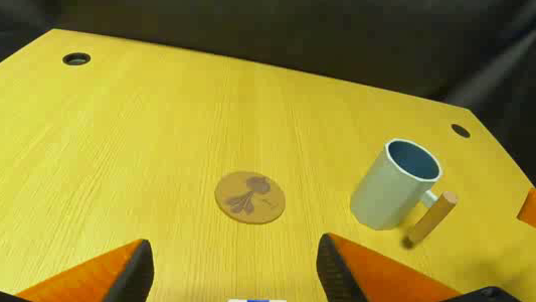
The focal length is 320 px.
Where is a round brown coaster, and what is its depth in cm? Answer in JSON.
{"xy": [249, 196], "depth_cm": 34.2}
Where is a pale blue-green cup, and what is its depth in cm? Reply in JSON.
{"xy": [396, 183], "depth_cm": 28.5}
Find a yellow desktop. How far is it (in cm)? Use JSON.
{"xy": [77, 163], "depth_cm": 32.6}
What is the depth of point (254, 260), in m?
0.27
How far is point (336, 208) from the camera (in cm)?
35.0
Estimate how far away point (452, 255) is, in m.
0.30
